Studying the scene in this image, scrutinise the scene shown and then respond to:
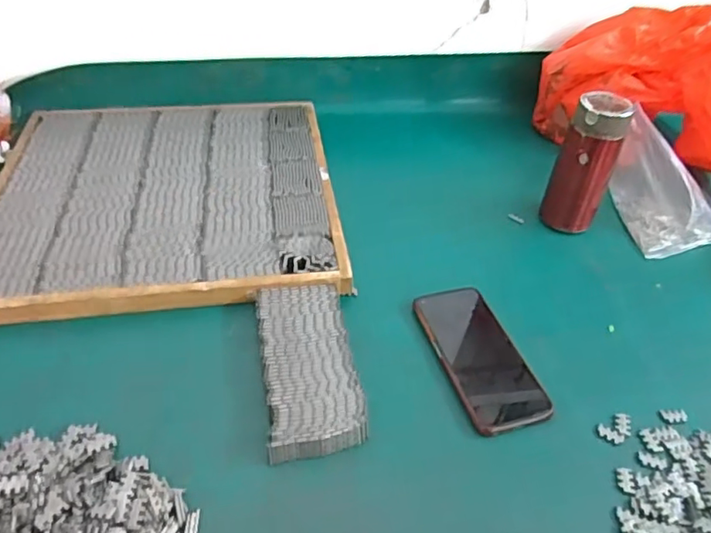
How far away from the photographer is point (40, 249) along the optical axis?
595 mm

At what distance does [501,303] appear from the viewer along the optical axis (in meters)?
0.603

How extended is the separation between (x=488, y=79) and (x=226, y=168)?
443mm

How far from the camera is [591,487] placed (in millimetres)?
463

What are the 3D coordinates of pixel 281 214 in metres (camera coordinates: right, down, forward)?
(-0.085, -0.060, 0.658)

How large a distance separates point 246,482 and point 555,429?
0.266 metres

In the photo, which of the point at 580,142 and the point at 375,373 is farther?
the point at 580,142

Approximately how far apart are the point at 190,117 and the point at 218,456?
20.40 inches

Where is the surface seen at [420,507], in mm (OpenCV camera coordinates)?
(50, 187, 442)

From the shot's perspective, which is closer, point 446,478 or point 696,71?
point 446,478

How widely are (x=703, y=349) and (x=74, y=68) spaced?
0.884 m

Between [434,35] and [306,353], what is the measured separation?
0.583m

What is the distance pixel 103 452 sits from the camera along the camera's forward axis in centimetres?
45.2

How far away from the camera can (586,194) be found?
0.673 meters

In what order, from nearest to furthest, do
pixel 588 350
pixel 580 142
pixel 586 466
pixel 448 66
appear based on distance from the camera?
1. pixel 586 466
2. pixel 588 350
3. pixel 580 142
4. pixel 448 66

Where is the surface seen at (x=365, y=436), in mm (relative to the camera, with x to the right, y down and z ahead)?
(8, 142, 475)

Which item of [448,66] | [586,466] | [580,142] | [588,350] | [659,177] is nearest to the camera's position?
[586,466]

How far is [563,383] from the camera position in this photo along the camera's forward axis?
53.5cm

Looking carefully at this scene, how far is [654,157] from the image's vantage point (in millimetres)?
703

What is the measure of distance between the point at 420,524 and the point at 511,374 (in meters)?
0.166

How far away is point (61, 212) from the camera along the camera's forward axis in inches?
25.23

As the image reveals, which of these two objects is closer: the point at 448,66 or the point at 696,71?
the point at 696,71

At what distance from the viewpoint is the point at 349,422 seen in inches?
18.41
